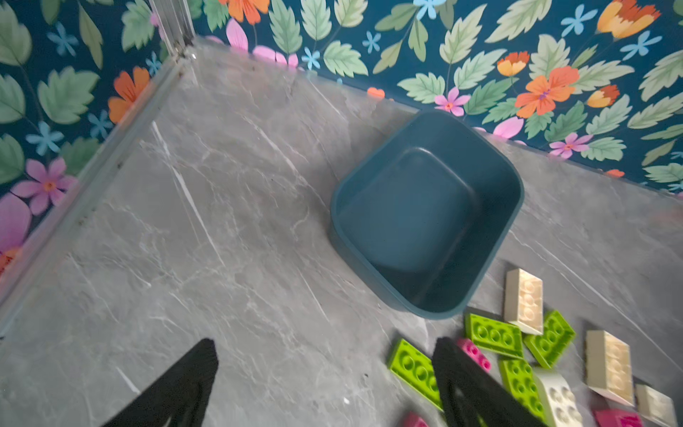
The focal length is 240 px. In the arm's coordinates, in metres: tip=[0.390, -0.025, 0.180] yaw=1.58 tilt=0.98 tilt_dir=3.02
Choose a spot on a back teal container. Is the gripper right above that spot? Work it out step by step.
Back teal container: pixel (425, 206)
Where the gripper would land: (294, 354)
Error right in the image: about 0.169 m
Error up in the image: about 0.166 m
Image right, in the arm's axes = (cos(yaw), sin(yaw)) = (cos(1.58), sin(1.58)) = (-0.009, 1.000)
Image up, in the arm's axes = (-sin(yaw), cos(yaw)) = (-1.000, -0.009)
Move = error right * image right + error up * image up = 0.169 * (-0.009, 1.000) + 0.166 * (-1.000, -0.009) = (-0.168, 0.168) m
Target = tip + move = (0.390, -0.025) + (-0.168, 0.168) = (0.222, 0.143) m
Distance to move = sqrt((-0.168)^2 + 0.168^2) = 0.238 m
Lined up (within 0.02 m)? 0.238 >= 0.02, so no
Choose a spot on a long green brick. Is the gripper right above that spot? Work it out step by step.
Long green brick: pixel (409, 363)
Where the gripper would land: (294, 354)
Error right in the image: about 0.117 m
Error up in the image: about -0.008 m
Image right, in the arm's axes = (cos(yaw), sin(yaw)) = (cos(1.58), sin(1.58)) = (-0.009, 1.000)
Image up, in the arm's axes = (-sin(yaw), cos(yaw)) = (-1.000, -0.009)
Move = error right * image right + error up * image up = 0.117 * (-0.009, 1.000) + (-0.008) * (-1.000, -0.009) = (0.007, 0.117) m
Target = tip + move = (0.390, -0.025) + (0.007, 0.117) = (0.397, 0.092) m
Distance to move = sqrt(0.007^2 + 0.117^2) = 0.117 m
Lined up (within 0.02 m)? 0.117 >= 0.02, so no
